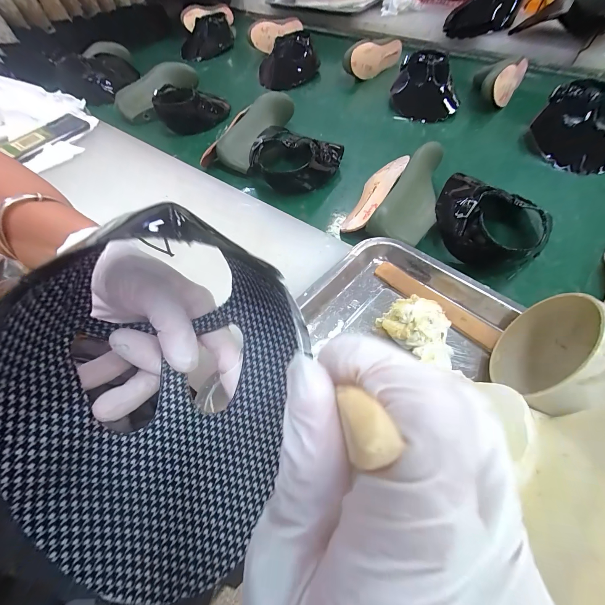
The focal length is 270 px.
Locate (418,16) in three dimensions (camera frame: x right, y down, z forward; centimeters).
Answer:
(34.0, -83.9, 80.7)

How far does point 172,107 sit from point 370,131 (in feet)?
1.417

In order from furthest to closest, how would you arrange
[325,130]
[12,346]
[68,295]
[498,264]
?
[325,130], [498,264], [68,295], [12,346]

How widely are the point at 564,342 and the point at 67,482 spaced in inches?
14.21

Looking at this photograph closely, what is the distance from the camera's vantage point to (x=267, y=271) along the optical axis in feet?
0.524

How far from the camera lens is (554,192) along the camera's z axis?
0.440 metres

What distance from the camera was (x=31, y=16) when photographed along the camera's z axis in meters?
0.736

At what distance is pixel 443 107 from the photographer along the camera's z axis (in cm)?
58.2

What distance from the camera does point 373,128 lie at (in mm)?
599

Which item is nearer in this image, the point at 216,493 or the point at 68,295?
the point at 68,295

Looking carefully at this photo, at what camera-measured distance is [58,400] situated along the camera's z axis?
0.142m

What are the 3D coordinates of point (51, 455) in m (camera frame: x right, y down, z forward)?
(-0.123, 0.075, 0.135)

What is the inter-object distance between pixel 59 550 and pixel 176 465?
0.191ft

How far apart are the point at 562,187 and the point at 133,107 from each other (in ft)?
2.961

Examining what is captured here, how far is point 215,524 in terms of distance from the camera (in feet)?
0.521

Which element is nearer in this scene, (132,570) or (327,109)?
(132,570)

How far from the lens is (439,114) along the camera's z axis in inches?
23.41

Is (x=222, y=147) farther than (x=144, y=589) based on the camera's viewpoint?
Yes

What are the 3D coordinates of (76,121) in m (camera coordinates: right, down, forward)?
(-0.446, -0.357, 0.543)

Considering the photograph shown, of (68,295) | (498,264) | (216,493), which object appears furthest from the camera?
(498,264)

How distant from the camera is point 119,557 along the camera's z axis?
0.475ft

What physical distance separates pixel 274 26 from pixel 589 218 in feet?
3.342

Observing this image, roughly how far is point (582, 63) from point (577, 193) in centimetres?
44.7
